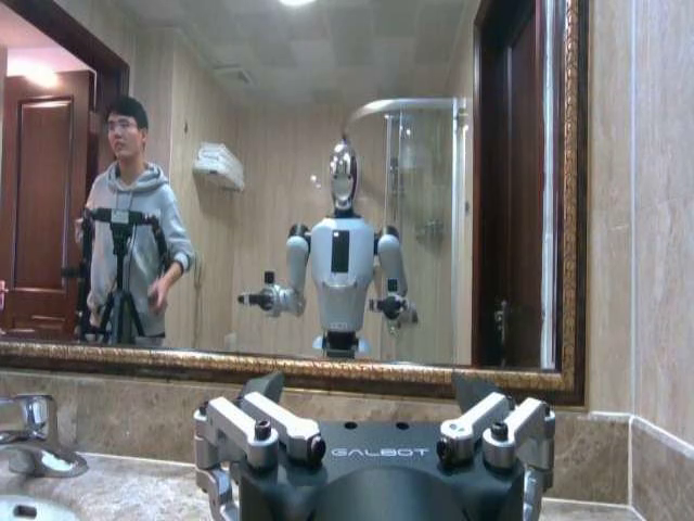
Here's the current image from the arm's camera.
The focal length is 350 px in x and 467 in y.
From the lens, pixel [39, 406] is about 67.5 cm away.
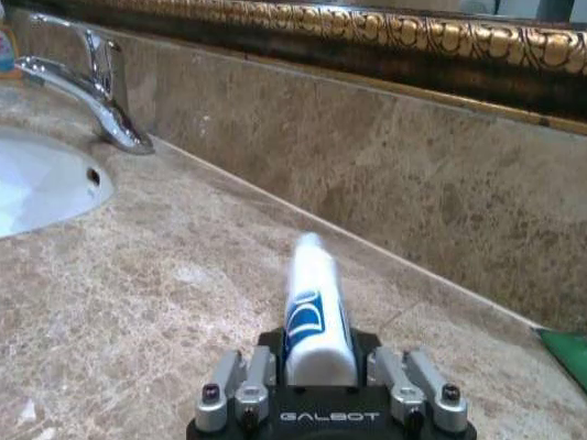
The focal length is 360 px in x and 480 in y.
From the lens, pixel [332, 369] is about 17.6 cm away.
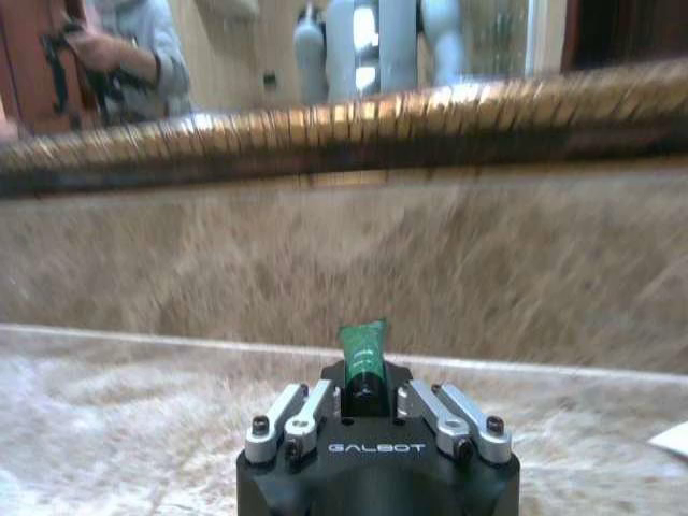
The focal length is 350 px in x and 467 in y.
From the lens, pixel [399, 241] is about 29.3 cm away.
